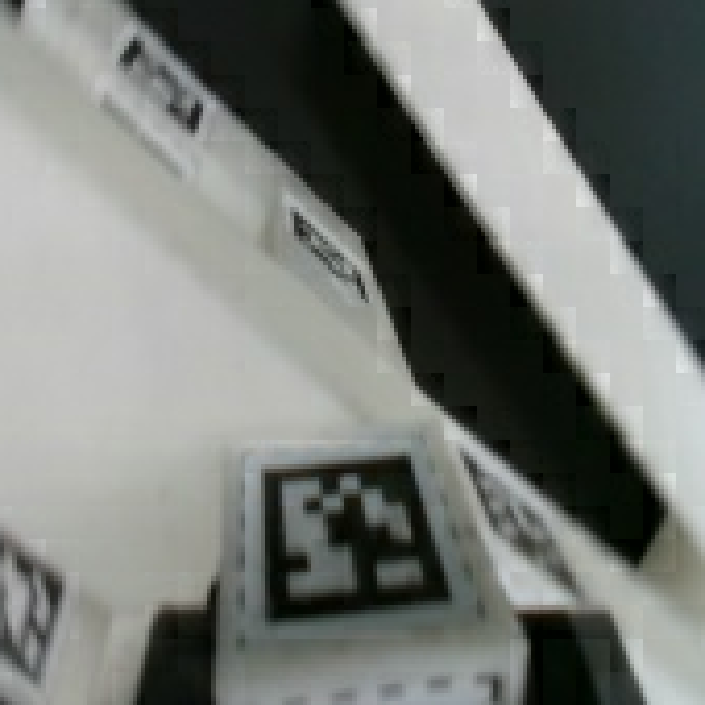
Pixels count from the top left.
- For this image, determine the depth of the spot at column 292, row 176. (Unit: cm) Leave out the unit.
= 17.0
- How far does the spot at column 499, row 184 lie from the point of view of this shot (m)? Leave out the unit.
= 0.165
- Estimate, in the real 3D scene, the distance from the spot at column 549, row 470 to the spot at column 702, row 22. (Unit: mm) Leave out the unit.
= 88
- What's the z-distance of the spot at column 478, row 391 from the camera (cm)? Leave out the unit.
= 20.8
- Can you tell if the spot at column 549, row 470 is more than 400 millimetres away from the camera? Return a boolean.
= False
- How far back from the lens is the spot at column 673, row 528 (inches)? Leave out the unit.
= 8.4
